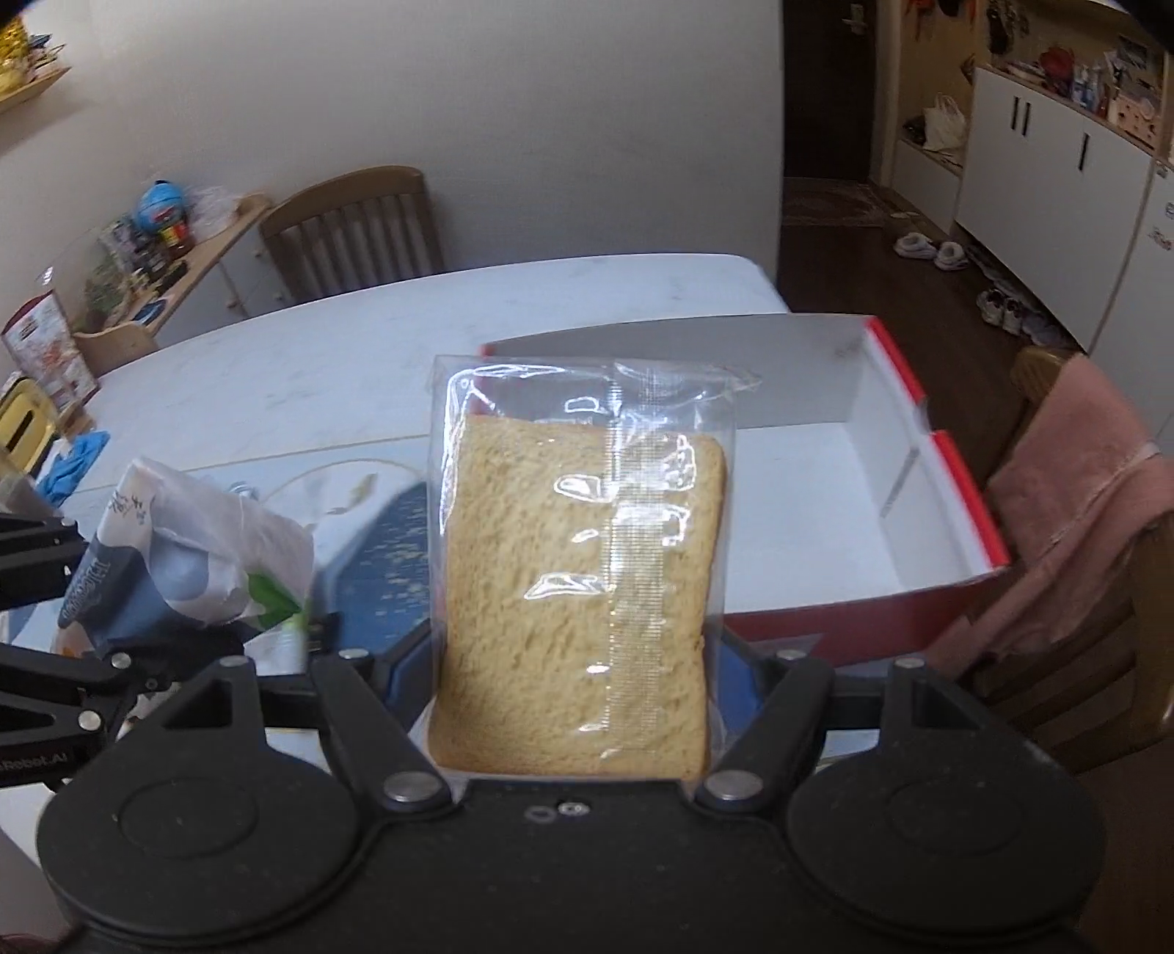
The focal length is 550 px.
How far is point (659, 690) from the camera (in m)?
0.119
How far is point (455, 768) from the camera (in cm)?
11.6
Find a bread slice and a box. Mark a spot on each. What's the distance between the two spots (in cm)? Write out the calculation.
Bread slice: at (556, 680), depth ≈ 12.0 cm
Box: at (862, 528), depth ≈ 35.7 cm
Gap in the image plane ≈ 21.2 cm
Depth gap = 35.7 - 12.0 = 23.7 cm
Straight-line distance = √(gap in the image plane² + depth gap²) = √(21.2² + 23.7²) = 31.8 cm
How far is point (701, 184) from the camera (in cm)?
116.7
